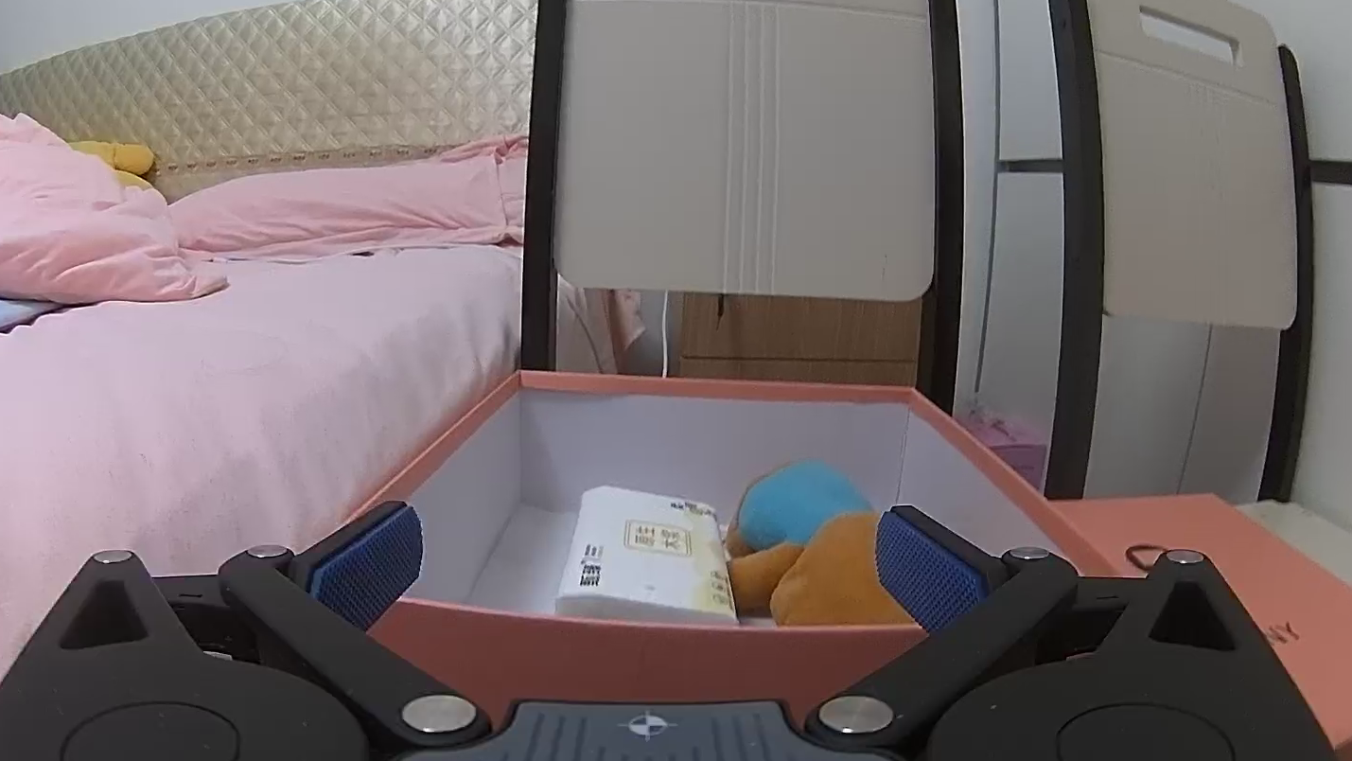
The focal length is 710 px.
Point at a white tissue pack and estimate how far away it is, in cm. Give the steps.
Pixel: (645, 557)
Opposite edges: (571, 550), (725, 559)
Size in pixels = √((725 − 571)² + (559 − 550)²) = 154 px
Real size ≈ 8.2 cm
Depth = focal length × real size ÷ size in pixels = 710 × 8.2 ÷ 154 = 37.8 cm
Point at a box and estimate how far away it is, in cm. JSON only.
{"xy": [499, 488], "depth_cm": 47.5}
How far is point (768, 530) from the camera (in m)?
0.423
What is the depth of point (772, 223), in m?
0.525
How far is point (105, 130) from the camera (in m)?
1.235
